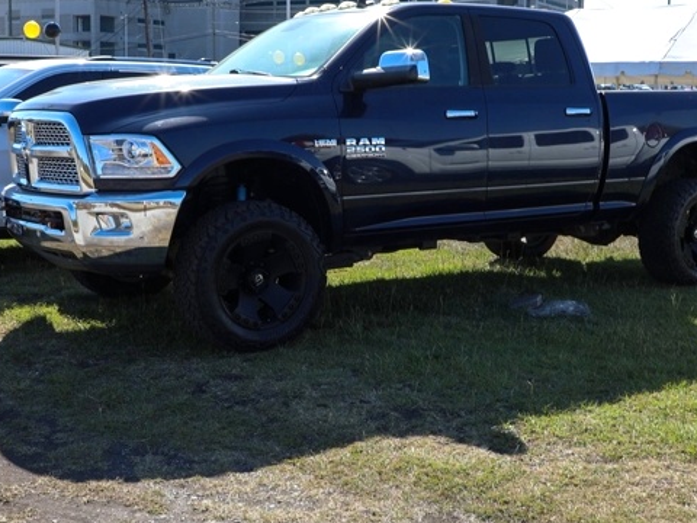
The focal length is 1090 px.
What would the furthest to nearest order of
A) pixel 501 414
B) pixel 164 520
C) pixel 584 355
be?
pixel 584 355
pixel 501 414
pixel 164 520

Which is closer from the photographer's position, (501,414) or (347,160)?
(501,414)

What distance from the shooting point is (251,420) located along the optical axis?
527cm

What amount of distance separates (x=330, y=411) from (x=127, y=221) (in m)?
1.63

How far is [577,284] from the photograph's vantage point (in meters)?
8.62

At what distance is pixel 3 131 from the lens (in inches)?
353

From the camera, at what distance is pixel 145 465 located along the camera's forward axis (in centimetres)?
473

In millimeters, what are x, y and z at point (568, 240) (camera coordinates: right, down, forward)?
(2196, -211, 10813)

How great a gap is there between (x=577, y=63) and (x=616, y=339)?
220 centimetres

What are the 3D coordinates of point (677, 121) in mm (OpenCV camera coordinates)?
(2531, -1078, 8306)

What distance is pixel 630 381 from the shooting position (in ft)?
19.1

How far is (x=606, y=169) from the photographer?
7.92 m

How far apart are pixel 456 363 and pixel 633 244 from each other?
5.32 metres

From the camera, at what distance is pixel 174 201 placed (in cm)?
606

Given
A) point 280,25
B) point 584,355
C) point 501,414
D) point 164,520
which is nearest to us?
point 164,520

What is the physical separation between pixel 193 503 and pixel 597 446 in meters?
1.79

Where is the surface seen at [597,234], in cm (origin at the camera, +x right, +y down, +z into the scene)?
(192, -21, 836)

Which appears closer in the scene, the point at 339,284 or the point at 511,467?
the point at 511,467

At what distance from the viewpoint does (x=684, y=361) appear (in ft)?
20.4

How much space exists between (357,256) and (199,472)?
2496 mm

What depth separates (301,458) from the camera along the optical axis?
4770 mm

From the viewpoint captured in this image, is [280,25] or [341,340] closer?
[341,340]

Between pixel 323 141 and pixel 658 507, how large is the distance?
314 cm
